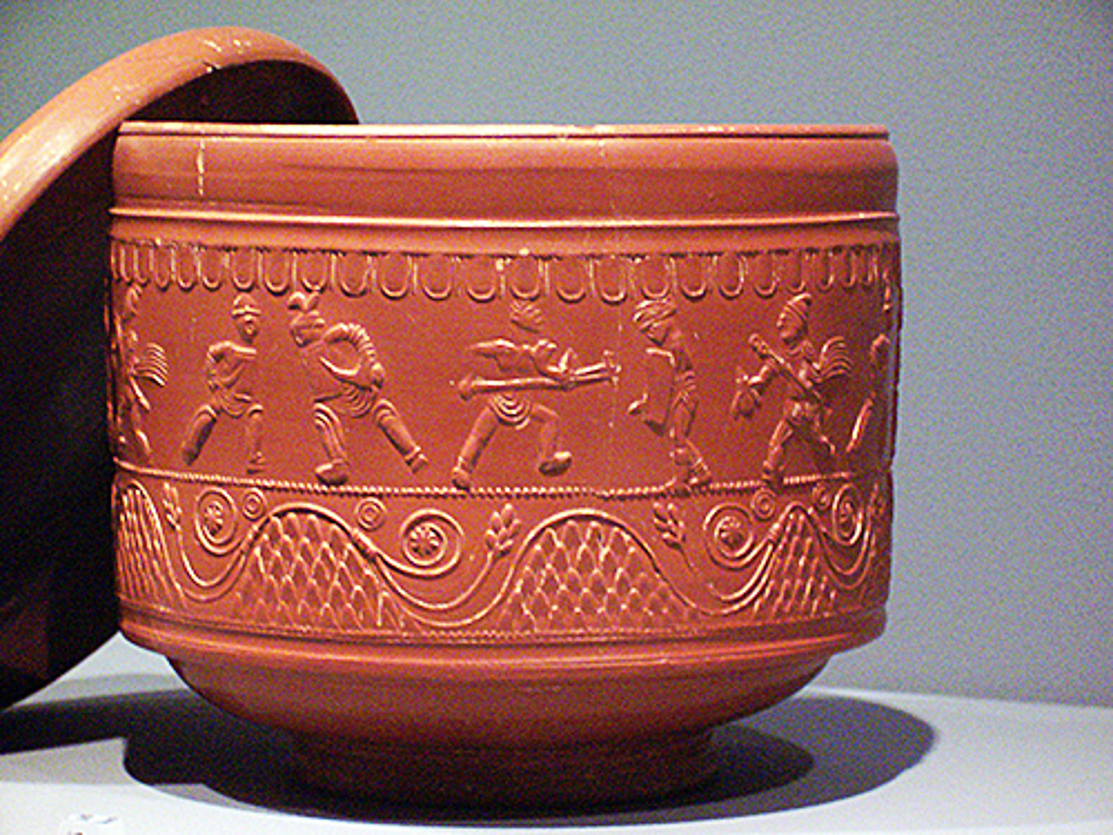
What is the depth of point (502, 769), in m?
1.11
